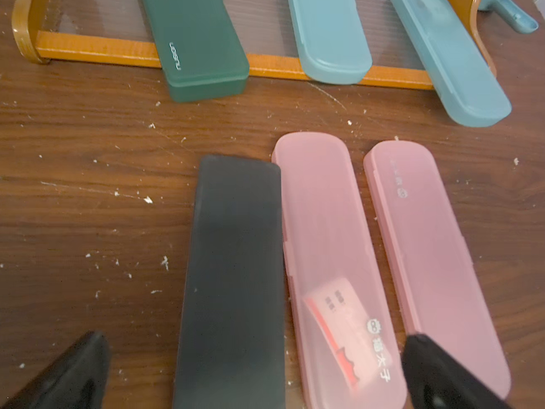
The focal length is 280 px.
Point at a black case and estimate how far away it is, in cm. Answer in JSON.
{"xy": [231, 359], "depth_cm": 17.6}
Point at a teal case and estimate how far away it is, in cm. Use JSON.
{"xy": [328, 29], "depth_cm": 29.6}
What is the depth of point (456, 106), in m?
0.305
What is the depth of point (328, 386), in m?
0.191
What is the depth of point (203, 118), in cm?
26.9
